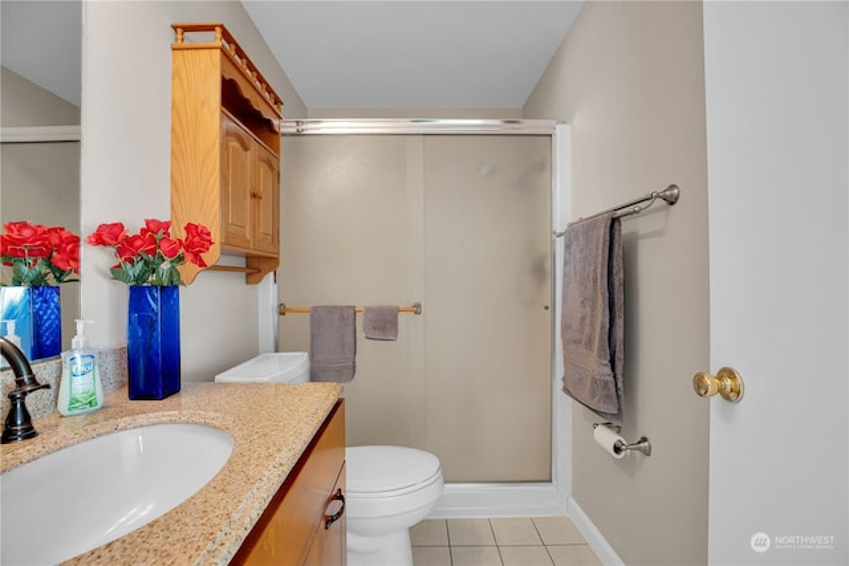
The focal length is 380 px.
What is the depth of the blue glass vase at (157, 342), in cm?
94.1
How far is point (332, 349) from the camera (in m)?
1.96
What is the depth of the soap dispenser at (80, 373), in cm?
79.4
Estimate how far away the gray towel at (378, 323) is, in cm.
198.8
